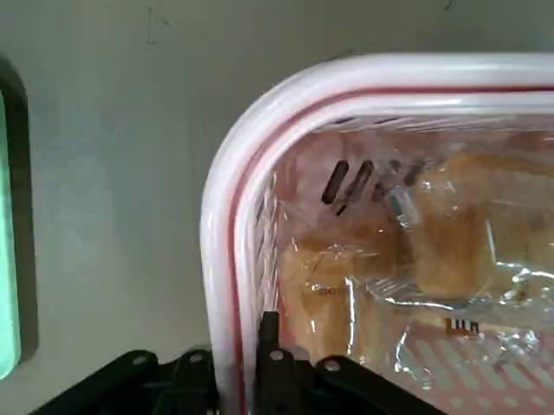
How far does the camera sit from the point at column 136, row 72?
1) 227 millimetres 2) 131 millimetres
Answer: 1)
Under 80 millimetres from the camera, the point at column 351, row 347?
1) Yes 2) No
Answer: 2)
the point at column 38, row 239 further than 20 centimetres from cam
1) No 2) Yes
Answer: 2)
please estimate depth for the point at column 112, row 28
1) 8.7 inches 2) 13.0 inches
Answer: 1)
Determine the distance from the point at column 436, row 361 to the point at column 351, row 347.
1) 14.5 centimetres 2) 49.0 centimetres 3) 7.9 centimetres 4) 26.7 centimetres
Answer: 3)
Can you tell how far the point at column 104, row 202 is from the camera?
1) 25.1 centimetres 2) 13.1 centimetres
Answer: 1)
